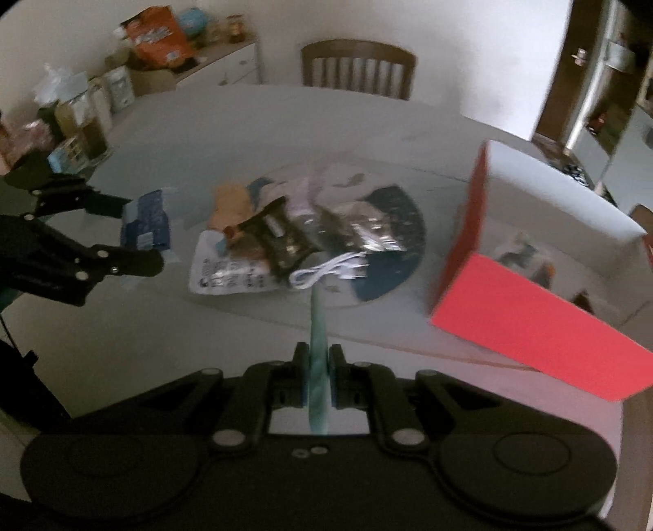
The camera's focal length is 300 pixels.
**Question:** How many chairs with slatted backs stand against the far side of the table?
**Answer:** There is one slatted-back chair at the far side of the table.

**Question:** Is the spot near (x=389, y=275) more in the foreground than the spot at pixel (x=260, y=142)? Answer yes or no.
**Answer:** Yes.

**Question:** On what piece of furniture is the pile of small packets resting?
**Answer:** Table

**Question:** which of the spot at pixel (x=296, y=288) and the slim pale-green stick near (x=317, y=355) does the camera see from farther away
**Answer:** spot at pixel (x=296, y=288)

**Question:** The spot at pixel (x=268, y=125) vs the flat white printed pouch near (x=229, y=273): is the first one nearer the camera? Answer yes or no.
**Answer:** No.

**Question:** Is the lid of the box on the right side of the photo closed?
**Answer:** No, the box on the right is open at the top.

